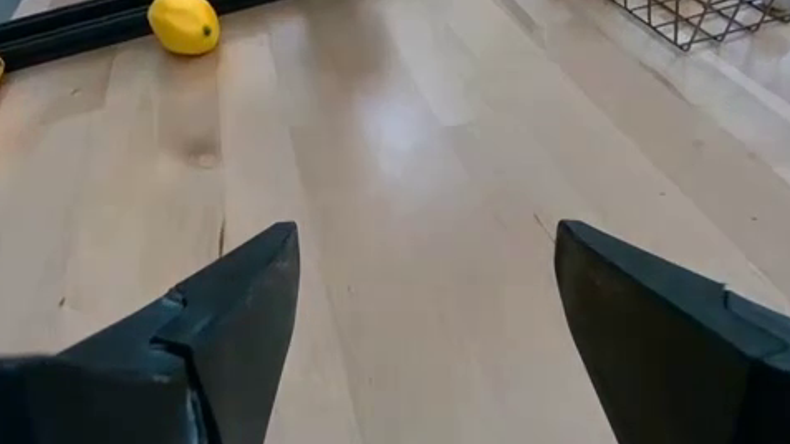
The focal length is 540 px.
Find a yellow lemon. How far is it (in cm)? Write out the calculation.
Pixel: (184, 24)
Edges: (156, 36), (212, 8)
Apparent span = √((212 − 156)² + (36 − 8)²) = 63 px
Real span ≈ 5.2 cm
Depth = focal length × real span / apparent span = 540 × 5.2 / 63 = 44.6 cm
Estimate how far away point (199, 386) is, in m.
0.061
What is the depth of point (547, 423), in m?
0.201
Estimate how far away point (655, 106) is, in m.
0.321
